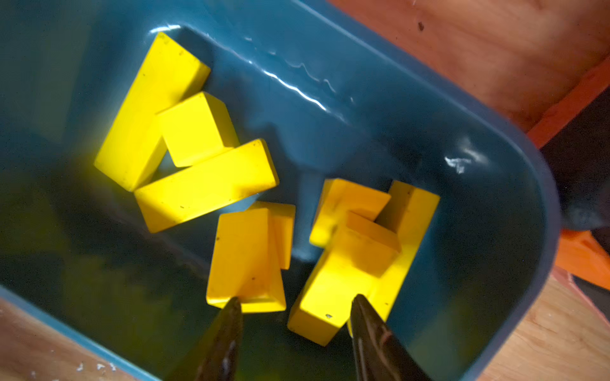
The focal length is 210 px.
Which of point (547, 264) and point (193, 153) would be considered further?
point (193, 153)

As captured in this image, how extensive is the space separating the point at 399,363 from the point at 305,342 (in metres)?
0.10

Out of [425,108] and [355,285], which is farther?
[355,285]

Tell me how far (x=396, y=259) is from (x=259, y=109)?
119mm

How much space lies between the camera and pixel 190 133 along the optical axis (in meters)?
0.12

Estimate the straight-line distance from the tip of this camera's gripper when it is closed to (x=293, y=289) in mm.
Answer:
63

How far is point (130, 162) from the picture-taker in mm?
135

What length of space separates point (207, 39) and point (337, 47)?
0.326 ft

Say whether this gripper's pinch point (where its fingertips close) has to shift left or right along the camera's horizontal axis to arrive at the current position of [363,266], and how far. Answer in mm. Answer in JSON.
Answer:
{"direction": "right", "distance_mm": 33}

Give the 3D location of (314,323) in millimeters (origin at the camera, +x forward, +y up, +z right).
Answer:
(130, -78, 9)

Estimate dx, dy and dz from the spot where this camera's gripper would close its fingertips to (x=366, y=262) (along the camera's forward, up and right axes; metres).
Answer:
(0.014, 0.015, 0.034)

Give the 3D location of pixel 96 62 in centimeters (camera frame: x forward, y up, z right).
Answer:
(12.8, 6.9, -12.2)

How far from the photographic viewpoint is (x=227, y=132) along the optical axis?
0.13 metres

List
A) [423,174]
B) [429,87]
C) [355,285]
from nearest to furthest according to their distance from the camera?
[429,87], [355,285], [423,174]

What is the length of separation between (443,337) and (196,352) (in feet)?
0.35

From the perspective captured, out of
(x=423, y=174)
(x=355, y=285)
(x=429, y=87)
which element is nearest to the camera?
(x=429, y=87)

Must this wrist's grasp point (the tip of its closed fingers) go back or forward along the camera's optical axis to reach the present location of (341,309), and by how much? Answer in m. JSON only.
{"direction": "forward", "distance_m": 0.025}

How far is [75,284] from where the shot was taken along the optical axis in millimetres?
110

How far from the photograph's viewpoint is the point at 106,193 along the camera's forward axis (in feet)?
0.49

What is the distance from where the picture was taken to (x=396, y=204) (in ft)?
0.40

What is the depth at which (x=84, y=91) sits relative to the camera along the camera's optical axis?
0.13 metres

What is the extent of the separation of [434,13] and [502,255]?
0.438ft

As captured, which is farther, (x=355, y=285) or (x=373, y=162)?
(x=373, y=162)

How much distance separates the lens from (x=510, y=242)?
3.49 inches

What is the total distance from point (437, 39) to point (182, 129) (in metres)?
0.16

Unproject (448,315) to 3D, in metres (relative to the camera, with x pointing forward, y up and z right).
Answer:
(0.102, -0.057, 0.071)

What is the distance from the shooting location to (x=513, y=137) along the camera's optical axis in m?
0.07
